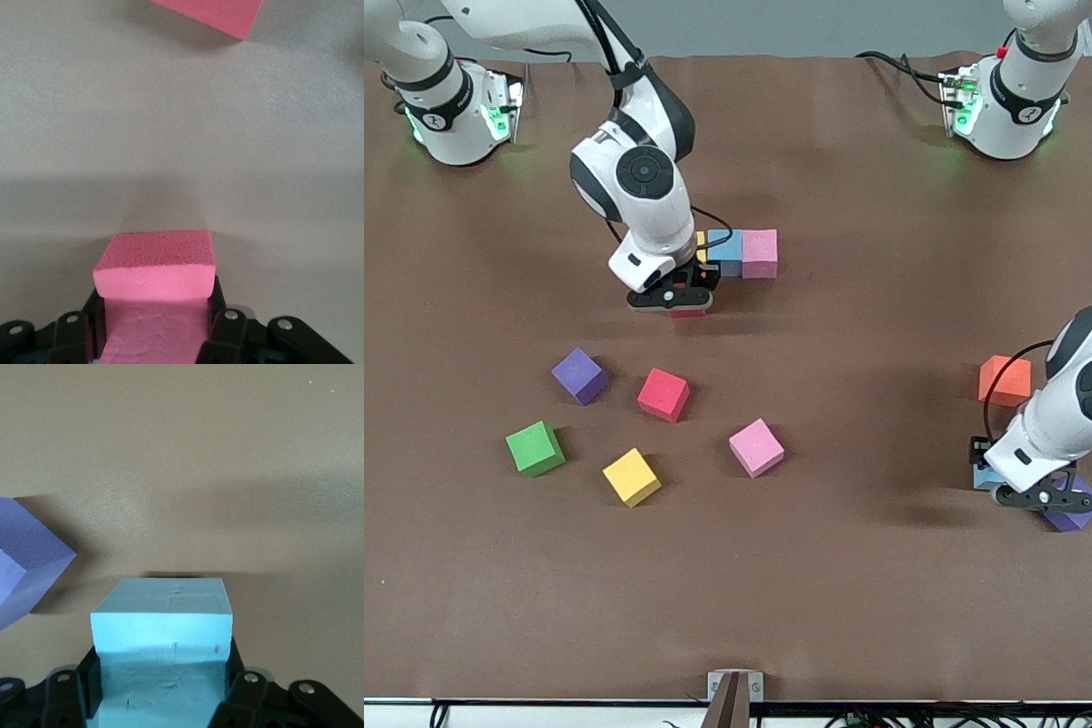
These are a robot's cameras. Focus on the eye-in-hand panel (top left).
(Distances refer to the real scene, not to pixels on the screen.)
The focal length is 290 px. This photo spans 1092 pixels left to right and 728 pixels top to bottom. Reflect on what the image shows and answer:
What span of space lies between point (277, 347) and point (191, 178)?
0.105 metres

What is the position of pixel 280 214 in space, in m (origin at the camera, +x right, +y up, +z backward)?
(0.061, -0.020, -0.183)

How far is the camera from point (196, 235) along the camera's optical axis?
6.96 inches

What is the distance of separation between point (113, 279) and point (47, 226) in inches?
3.31

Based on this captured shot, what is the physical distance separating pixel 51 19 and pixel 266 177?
160mm

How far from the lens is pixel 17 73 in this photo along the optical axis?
17.7 cm

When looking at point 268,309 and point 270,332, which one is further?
point 268,309

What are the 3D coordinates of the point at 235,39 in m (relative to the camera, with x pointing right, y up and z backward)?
(0.031, 0.083, -0.170)

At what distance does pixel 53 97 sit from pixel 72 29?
0.136ft

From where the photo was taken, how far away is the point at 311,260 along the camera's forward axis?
0.612ft

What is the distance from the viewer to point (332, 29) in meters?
0.167

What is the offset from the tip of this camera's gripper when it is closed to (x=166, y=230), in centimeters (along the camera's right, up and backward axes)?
(0.3, 3.0, -2.5)

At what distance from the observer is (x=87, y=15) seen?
17.1 cm

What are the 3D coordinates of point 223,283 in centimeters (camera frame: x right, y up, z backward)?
(2.7, -6.6, -19.1)

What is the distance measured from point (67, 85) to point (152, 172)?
0.074 m

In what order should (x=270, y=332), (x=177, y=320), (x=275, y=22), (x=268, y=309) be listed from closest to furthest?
(x=270, y=332) → (x=177, y=320) → (x=275, y=22) → (x=268, y=309)

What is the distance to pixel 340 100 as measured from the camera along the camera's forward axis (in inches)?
6.79

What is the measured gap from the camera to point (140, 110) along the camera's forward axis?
0.585ft

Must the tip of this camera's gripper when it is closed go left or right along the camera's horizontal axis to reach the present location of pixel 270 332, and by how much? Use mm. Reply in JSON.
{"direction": "right", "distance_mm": 45}

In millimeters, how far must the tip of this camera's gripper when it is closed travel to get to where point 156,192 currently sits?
58

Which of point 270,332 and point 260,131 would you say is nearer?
point 270,332

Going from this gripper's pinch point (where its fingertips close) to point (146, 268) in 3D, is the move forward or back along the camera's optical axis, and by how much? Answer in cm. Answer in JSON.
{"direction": "back", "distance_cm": 3.1}

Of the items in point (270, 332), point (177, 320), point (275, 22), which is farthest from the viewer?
point (275, 22)

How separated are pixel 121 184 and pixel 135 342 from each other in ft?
0.297

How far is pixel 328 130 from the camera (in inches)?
6.91

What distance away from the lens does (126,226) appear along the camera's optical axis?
0.622 ft

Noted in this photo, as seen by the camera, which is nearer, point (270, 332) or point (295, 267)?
point (270, 332)
